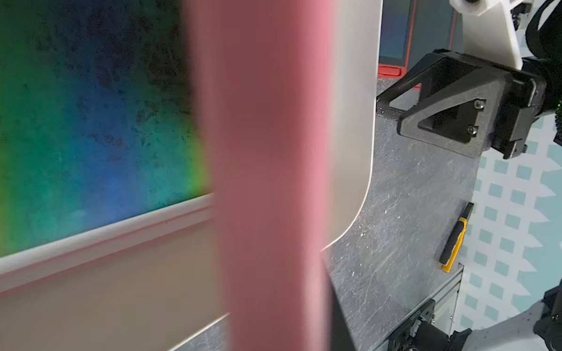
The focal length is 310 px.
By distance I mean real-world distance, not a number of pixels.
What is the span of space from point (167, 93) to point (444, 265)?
69.0 centimetres

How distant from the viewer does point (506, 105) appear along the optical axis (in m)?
0.255

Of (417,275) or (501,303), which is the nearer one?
(417,275)

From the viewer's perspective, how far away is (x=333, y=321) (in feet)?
0.234

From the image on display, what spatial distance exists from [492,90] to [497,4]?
61mm

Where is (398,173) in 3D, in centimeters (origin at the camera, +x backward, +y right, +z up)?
(-48.3, 18.2, 0.6)

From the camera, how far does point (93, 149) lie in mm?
187

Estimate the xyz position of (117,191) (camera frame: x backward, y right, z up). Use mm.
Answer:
(-203, -103, -9)

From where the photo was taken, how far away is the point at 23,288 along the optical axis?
18.2 cm

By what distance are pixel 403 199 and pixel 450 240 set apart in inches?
10.62

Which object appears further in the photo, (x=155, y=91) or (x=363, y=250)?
(x=363, y=250)

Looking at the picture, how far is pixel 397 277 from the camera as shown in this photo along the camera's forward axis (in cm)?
55.1

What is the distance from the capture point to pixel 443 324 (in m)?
0.791

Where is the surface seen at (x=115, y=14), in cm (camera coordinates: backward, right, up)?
(-17.6, -9.7, 8.8)

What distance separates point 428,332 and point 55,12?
714mm

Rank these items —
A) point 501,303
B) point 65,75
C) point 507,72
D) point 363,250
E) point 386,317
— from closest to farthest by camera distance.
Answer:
point 65,75 → point 507,72 → point 363,250 → point 386,317 → point 501,303

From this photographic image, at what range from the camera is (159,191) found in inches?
8.77

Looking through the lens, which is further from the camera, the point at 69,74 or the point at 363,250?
the point at 363,250

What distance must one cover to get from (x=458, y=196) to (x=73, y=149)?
2.352 ft

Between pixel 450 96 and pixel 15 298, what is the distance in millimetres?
322

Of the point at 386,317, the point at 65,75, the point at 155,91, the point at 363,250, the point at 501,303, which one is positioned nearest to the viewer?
the point at 65,75

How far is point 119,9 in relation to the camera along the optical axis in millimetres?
177

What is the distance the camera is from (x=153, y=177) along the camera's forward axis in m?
0.217
